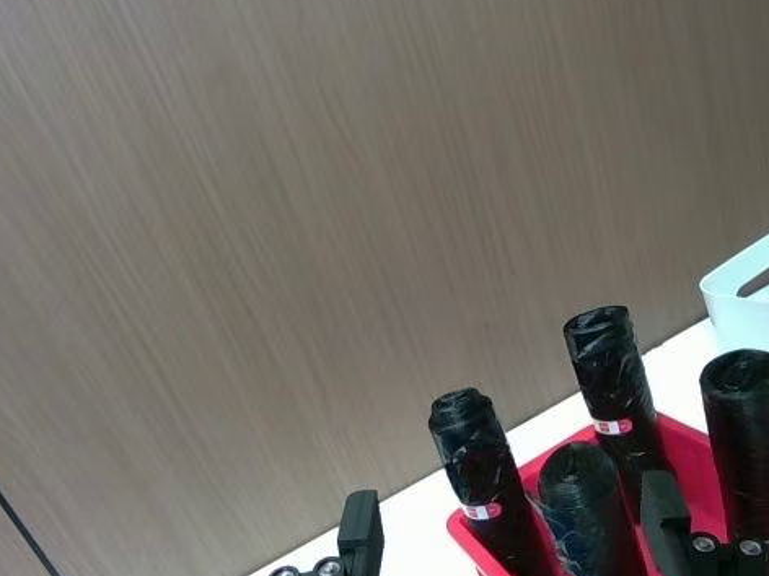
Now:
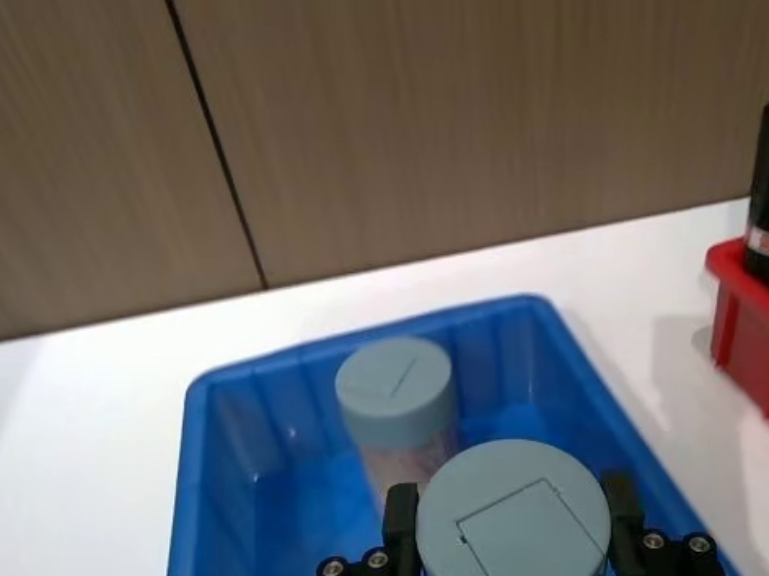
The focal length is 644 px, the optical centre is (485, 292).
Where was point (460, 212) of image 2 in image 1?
[278, 524]
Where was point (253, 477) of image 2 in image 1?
out of view
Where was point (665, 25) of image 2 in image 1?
[398, 328]
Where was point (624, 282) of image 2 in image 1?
[428, 543]
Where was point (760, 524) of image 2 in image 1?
out of view
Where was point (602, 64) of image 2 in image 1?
[358, 372]
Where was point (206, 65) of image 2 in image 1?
[11, 489]
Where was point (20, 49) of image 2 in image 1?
out of view
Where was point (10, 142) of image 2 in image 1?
out of view
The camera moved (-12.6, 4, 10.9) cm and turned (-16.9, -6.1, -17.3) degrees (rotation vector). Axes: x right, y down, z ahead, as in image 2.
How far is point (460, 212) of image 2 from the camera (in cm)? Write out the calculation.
Same point in image 1: (278, 524)
Lens distortion: small
Without the rotation = (278, 524) rotated by (16.9, 6.1, 17.3) degrees = (331, 268)
Shift in x = 331 - 460 = -129 px
Pixels from centre = 331 - 485 = -154 px
Depth = (focal length × move right - pixels from centre × move ahead) / shift = (644 × (-12.6) - (-154) × 10.9) / (-129) = (-8114.4 - (-1678.6)) / (-129) = -6435.8 / (-129) = 49.9 cm
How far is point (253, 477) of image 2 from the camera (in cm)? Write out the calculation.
Same point in image 1: out of view, so can't triangulate
Depth by eye ≈ 31.9 cm
